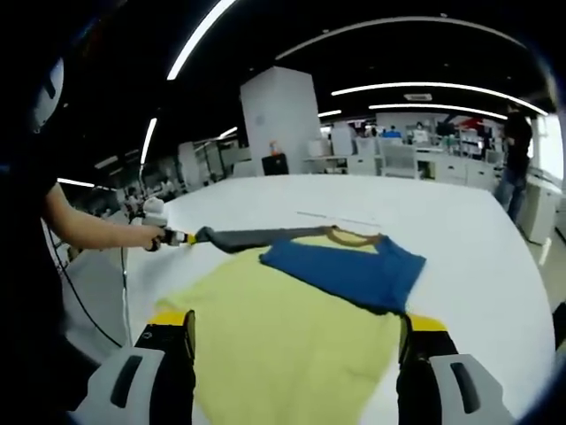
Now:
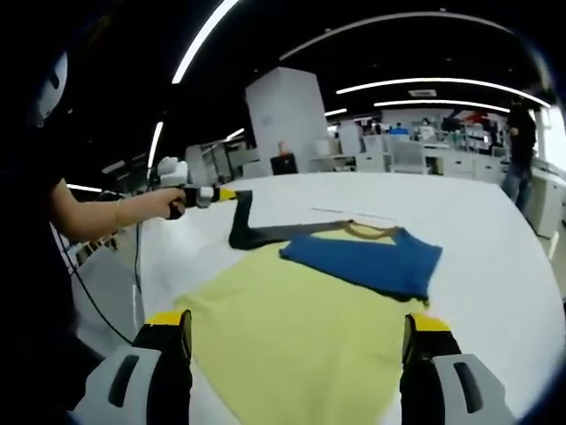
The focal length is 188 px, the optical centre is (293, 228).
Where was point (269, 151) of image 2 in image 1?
[261, 151]
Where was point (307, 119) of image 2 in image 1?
[300, 120]
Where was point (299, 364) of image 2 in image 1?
[270, 372]
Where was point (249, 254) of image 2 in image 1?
[230, 258]
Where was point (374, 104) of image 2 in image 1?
[369, 107]
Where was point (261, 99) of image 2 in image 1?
[255, 98]
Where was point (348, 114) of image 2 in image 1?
[342, 116]
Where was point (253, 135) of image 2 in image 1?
[246, 133]
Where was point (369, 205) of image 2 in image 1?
[354, 211]
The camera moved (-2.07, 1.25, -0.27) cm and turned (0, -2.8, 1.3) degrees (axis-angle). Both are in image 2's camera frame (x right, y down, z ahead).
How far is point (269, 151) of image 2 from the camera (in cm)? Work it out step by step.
Match in image 1: (261, 151)
Lens distortion: too large to triangulate
Depth ≈ 322.1 cm
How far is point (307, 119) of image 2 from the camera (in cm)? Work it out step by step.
Match in image 1: (300, 120)
Lens distortion: too large to triangulate
Depth ≈ 299.5 cm
